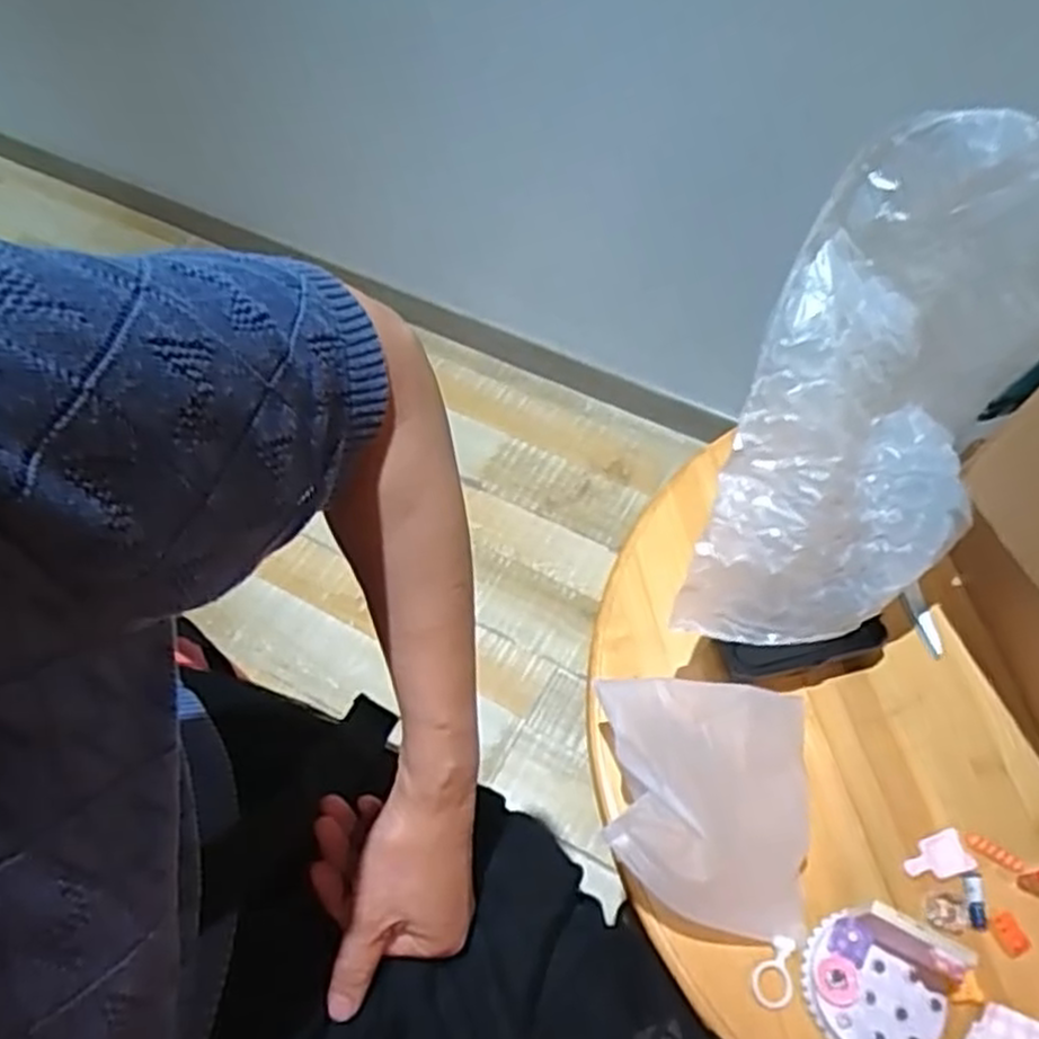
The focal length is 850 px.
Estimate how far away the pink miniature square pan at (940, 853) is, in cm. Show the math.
Endpoints: (903, 863), (977, 863)
Actual size ≈ 4.5 cm
Size in pixels = 977 − 903 = 74 px
Distance from the camera = focal length × actual size ÷ size in pixels = 850 × 4.5 ÷ 74 = 51.7 cm
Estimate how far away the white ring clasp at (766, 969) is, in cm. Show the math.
Endpoints: (777, 935), (773, 1010)
Actual size ≈ 4.3 cm
Size in pixels = √((777 − 773)² + (1010 − 935)²) = 75 px
Distance from the camera = focal length × actual size ÷ size in pixels = 850 × 4.3 ÷ 75 = 48.7 cm
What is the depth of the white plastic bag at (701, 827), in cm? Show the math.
Endpoints: (708, 682), (708, 929)
Actual size ≈ 14.8 cm
Size in pixels = 929 − 682 = 247 px
Distance from the camera = focal length × actual size ÷ size in pixels = 850 × 14.8 ÷ 247 = 50.9 cm
